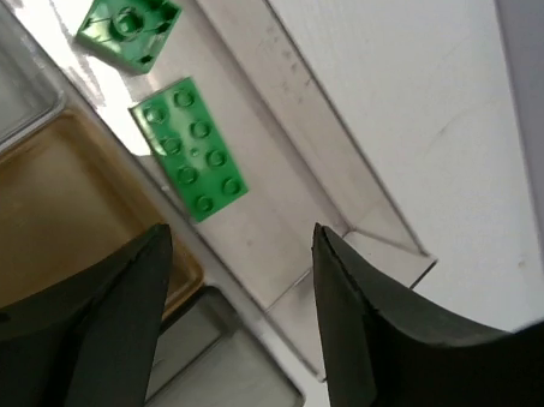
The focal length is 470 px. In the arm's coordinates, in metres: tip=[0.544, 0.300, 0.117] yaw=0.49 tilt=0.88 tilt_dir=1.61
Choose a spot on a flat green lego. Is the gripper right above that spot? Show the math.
Flat green lego: pixel (190, 148)
Going straight down, the gripper lands at: (161, 198)
Error right in the picture ≈ 0.011 m
Error up in the picture ≈ 0.025 m
Picture right, in the arm's axes = (cos(yaw), sin(yaw)) = (cos(0.49), sin(0.49)) = (0.882, 0.471)
Picture up, in the arm's axes = (-sin(yaw), cos(yaw)) = (-0.471, 0.882)
Move = error right × picture right + error up × picture up = 0.011 × (0.882, 0.471) + 0.025 × (-0.471, 0.882) = (-0.002, 0.027) m
Goal = tip + move = (0.544, 0.300) + (-0.002, 0.027) = (0.542, 0.327) m
Length of the move = √((-0.002)² + 0.027²) = 0.027 m
Lined up (within 0.02 m)? 0.027 ≥ 0.02, so no
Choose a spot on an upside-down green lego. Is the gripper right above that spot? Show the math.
Upside-down green lego: pixel (126, 19)
Going straight down, the gripper lands at: (161, 198)
Error right in the picture ≈ -0.019 m
Error up in the picture ≈ 0.078 m
Picture right, in the arm's axes = (cos(yaw), sin(yaw)) = (cos(0.49), sin(0.49)) = (0.882, 0.471)
Picture up, in the arm's axes = (-sin(yaw), cos(yaw)) = (-0.471, 0.882)
Move = error right × picture right + error up × picture up = -0.019 × (0.882, 0.471) + 0.078 × (-0.471, 0.882) = (-0.053, 0.060) m
Goal = tip + move = (0.544, 0.300) + (-0.053, 0.060) = (0.491, 0.360) m
Length of the move = √((-0.053)² + 0.060²) = 0.080 m
Lined up (within 0.02 m)? 0.080 ≥ 0.02, so no
